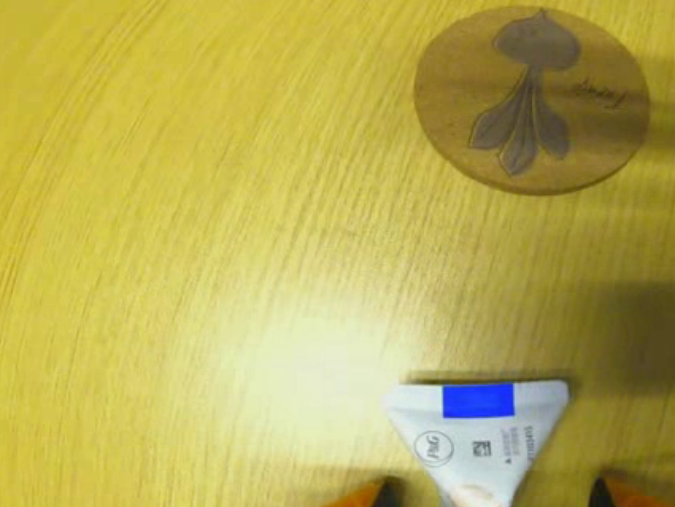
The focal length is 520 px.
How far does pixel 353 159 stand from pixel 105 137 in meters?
0.102

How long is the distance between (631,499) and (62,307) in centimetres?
19.7

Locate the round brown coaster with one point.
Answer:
(531,99)

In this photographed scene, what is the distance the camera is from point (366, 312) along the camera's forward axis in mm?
145

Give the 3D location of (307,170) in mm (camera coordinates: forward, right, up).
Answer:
(157, -10, 29)

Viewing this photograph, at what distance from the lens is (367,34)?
0.163m

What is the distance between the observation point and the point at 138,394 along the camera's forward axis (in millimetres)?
157

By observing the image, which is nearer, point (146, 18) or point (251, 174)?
point (251, 174)

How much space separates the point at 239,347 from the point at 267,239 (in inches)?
1.48

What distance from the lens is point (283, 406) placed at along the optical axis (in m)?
0.145

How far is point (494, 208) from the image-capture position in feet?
0.465

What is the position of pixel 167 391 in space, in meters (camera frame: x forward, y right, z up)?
(0.155, -0.058, -0.048)

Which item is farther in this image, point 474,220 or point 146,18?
point 146,18

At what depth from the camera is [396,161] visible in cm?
15.1

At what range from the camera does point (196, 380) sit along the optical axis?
15.3 centimetres

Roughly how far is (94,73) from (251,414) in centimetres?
16.8

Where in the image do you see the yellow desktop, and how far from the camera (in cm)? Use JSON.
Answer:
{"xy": [151, 185], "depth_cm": 16.9}

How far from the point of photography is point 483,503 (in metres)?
0.111

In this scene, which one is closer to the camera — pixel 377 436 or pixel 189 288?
pixel 377 436
